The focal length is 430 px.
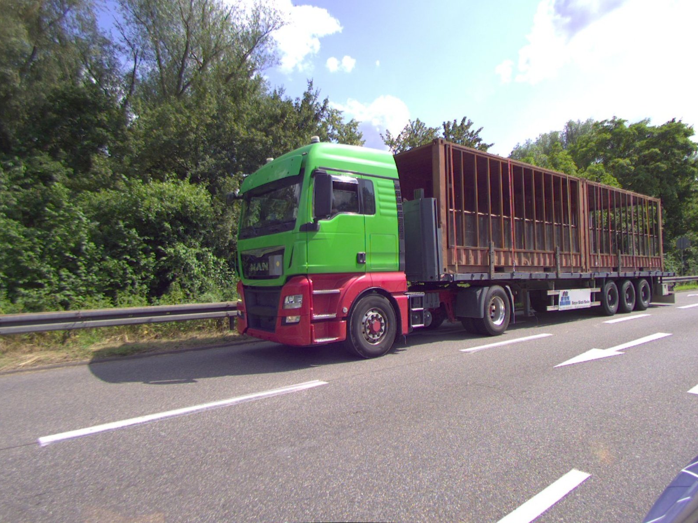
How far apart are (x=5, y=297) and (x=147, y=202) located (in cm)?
420

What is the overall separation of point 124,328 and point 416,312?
19.1 ft

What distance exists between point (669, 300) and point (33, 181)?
25.6 meters

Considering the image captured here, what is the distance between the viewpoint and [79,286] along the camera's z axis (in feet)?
34.1

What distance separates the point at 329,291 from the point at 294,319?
68 centimetres

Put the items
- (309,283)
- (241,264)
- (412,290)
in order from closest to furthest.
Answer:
1. (309,283)
2. (241,264)
3. (412,290)

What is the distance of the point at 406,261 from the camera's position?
8076 mm

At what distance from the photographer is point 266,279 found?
7291 mm

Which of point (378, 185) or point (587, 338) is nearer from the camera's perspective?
point (378, 185)

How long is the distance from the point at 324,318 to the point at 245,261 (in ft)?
6.62

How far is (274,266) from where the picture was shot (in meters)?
7.00

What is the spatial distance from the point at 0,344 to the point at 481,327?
29.3 ft

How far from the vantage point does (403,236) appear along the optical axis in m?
7.77

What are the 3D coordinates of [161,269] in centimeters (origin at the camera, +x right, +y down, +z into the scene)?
(-528, 20, 1220)

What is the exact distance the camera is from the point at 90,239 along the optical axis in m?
11.6

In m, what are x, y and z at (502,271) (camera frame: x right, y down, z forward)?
(3.46, 0.22, 9.78)

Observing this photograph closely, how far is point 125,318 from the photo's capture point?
7953 mm

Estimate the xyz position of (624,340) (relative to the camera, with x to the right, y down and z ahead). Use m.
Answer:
(5.31, 1.46, 8.39)

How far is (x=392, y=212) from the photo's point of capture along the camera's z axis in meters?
7.55

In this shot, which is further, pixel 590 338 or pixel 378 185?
pixel 590 338

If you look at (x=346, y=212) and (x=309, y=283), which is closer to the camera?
(x=309, y=283)

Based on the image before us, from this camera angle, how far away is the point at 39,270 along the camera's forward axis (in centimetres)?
1009

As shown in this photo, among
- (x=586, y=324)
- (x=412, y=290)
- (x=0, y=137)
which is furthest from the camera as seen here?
(x=0, y=137)
